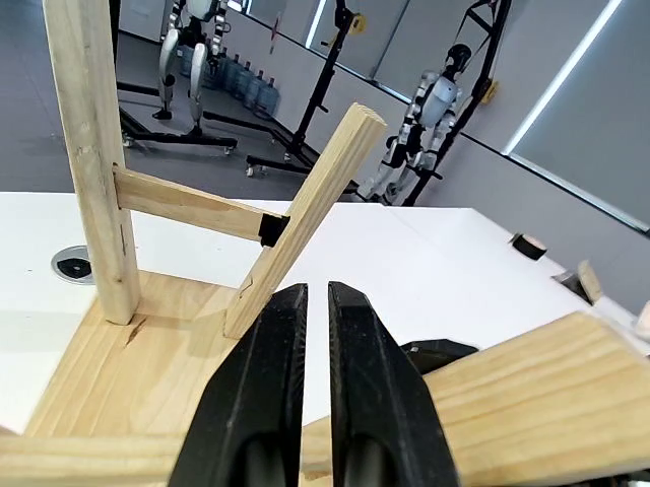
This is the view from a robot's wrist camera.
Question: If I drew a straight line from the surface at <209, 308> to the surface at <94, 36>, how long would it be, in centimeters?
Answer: Approx. 21.5 cm

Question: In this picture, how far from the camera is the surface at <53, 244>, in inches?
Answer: Approx. 12.0 in

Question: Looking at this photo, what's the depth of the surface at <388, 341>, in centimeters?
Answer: Approx. 6.7 cm

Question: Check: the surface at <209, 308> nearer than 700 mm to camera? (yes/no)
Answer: Yes

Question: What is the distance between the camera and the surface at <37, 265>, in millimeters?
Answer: Approx. 280 mm

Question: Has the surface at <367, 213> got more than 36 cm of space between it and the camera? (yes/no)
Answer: Yes

